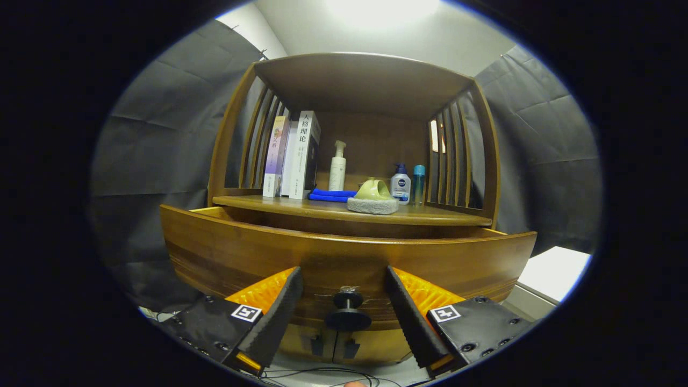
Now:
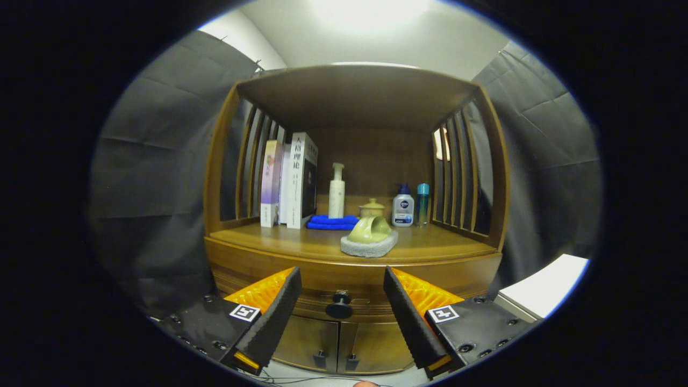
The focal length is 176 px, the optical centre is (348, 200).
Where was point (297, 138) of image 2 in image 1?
[305, 115]
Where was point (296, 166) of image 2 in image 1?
[302, 140]
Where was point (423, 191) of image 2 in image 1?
[420, 172]
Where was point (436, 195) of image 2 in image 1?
[431, 179]
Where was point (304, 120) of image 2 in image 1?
[308, 104]
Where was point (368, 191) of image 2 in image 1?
[367, 171]
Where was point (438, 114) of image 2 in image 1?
[435, 104]
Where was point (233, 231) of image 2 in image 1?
[235, 197]
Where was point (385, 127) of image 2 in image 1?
[385, 113]
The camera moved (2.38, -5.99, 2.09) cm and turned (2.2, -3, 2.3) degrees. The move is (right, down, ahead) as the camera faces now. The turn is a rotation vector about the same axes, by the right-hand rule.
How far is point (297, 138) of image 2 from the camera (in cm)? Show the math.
Match in image 1: (305, 115)
Lens distortion: too large to triangulate
Estimated depth ≈ 41.1 cm
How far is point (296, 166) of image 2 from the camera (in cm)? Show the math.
Match in image 1: (302, 140)
Lens distortion: too large to triangulate
Estimated depth ≈ 40.9 cm
